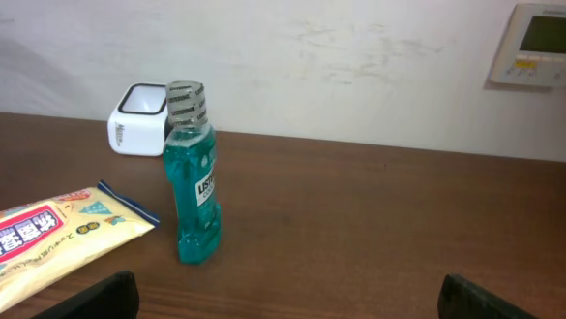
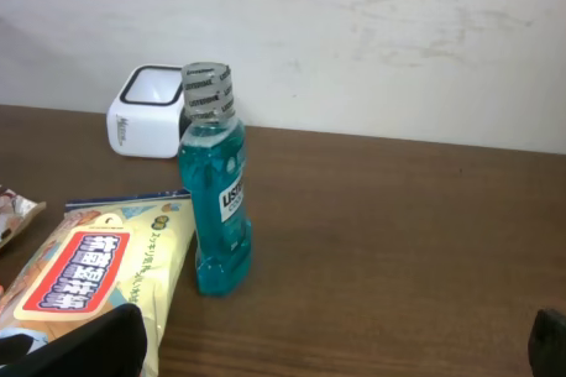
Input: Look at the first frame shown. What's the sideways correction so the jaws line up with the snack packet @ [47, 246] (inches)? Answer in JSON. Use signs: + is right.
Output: {"right_in": -8.7}
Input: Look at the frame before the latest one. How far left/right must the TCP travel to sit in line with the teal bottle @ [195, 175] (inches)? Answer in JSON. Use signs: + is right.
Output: {"right_in": -3.2}
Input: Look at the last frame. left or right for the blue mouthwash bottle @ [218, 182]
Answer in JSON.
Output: {"value": "left"}
